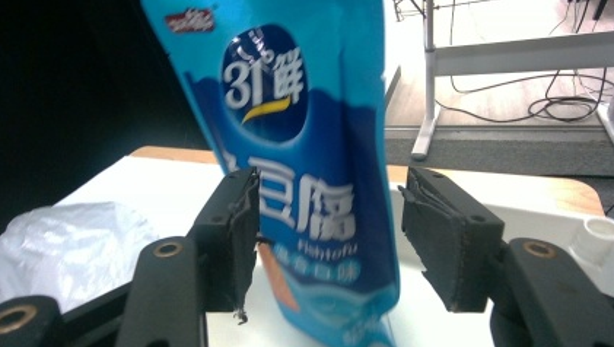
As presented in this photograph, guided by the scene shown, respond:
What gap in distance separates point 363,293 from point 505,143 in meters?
1.544

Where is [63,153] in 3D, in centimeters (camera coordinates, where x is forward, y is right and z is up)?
(120.5, -93.6, 7.6)

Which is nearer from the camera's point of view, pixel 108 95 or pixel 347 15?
pixel 347 15

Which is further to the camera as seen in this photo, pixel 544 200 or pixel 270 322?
pixel 544 200

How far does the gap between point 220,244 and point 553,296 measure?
6.5cm

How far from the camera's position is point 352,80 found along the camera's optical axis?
136 mm

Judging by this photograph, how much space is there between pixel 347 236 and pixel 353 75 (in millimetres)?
87

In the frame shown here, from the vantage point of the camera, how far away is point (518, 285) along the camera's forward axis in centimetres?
6.0

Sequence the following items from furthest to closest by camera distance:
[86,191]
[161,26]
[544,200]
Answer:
[86,191]
[544,200]
[161,26]

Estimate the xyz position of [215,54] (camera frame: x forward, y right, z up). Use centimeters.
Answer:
(18.1, -5.3, 6.8)

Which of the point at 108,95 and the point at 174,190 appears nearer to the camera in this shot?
the point at 174,190

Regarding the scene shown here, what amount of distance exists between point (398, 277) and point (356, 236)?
4.2 cm

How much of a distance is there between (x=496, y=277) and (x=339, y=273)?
12.6 centimetres

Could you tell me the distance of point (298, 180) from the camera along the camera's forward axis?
0.565 ft

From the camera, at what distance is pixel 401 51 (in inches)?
92.68

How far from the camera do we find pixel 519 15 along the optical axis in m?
1.542

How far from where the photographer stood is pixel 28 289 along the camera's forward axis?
285 millimetres

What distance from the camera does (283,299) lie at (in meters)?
0.241

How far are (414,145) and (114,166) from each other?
1294mm

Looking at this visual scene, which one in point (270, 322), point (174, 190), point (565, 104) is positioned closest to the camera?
point (270, 322)

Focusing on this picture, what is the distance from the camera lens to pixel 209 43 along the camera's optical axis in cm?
18.1

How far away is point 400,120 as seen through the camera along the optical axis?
1.797 meters

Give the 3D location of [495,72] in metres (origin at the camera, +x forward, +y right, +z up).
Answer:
(1.472, 0.878, 0.473)
